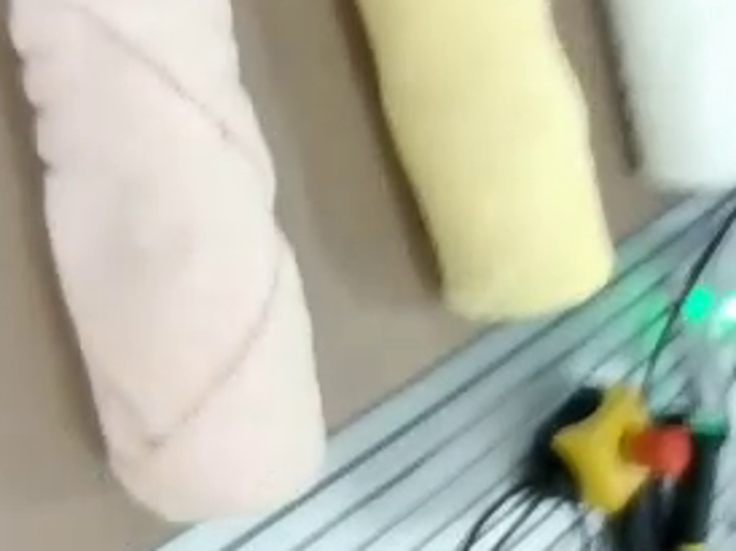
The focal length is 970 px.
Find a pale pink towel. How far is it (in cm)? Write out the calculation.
Pixel: (175, 264)
Edge pixels: (47, 216), (270, 165)
Size in the image = √((270 − 47)² + (216 − 165)²) = 229 px
Actual size ≈ 7.4 cm
Depth = focal length × actual size / size in the image = 970 × 7.4 / 229 = 31.3 cm
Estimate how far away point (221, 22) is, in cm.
29.7
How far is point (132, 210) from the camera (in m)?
0.288
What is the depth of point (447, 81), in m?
0.385
